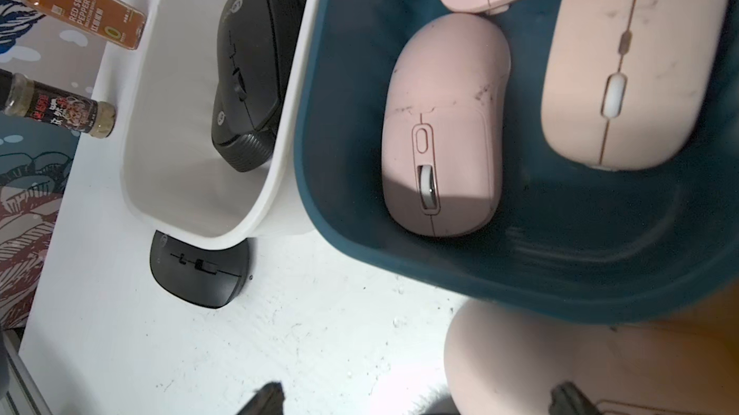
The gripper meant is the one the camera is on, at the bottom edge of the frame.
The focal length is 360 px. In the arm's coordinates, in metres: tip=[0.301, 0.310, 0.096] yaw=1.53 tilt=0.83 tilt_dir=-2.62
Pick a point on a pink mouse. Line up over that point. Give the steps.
Pink mouse: pixel (454, 65)
Where the gripper would land: (483, 365)
Offset right in the picture ≈ -0.007 m
Offset up in the picture ≈ 0.116 m
Picture right, in the arm's axes = (cos(yaw), sin(yaw)) = (cos(1.53), sin(1.53)) = (0.041, 0.999)
Picture up, in the arm's axes = (-sin(yaw), cos(yaw)) = (-0.999, 0.041)
Move = offset right × picture right + offset up × picture up = -0.007 × (0.041, 0.999) + 0.116 × (-0.999, 0.041) = (-0.116, -0.002) m
Target = tip + move = (0.301, 0.310) + (-0.116, -0.002) = (0.185, 0.308) m
Length of the move = √((-0.116)² + (-0.002)²) = 0.116 m
Lined up to begin with (within 0.02 m)? 0.116 ≥ 0.02, so no
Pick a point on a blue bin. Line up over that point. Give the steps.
Blue bin: pixel (598, 247)
Where the gripper would land: (483, 365)
Offset right in the picture ≈ 0.041 m
Offset up in the picture ≈ 0.042 m
Picture right, in the arm's axes = (cos(yaw), sin(yaw)) = (cos(1.53), sin(1.53)) = (0.041, 0.999)
Picture up, in the arm's axes = (-sin(yaw), cos(yaw)) = (-0.999, 0.041)
Move = offset right × picture right + offset up × picture up = 0.041 × (0.041, 0.999) + 0.042 × (-0.999, 0.041) = (-0.040, 0.043) m
Target = tip + move = (0.301, 0.310) + (-0.040, 0.043) = (0.261, 0.353) m
Length of the move = √((-0.040)² + 0.043²) = 0.059 m
Lined up to begin with (within 0.02 m)? 0.059 ≥ 0.02, so no
